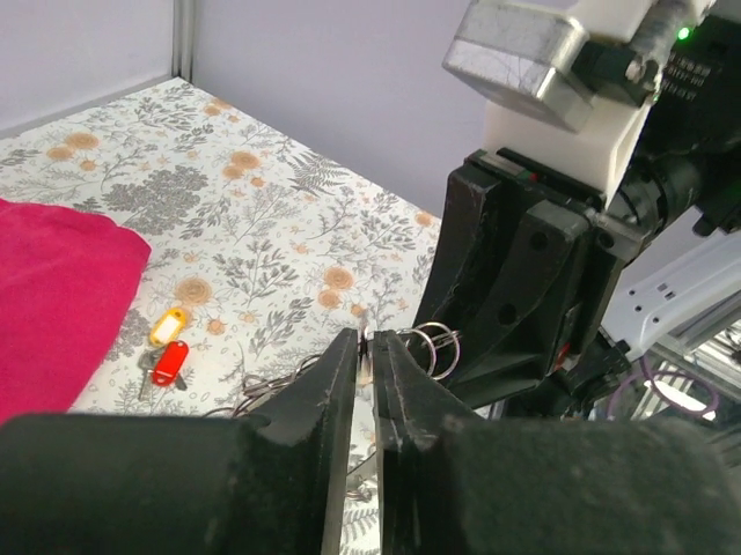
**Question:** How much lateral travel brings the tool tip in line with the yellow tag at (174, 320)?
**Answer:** Left: 20.5 centimeters

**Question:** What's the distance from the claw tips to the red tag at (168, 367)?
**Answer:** 35.1 centimeters

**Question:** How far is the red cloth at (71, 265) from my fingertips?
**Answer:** 42.4 centimeters

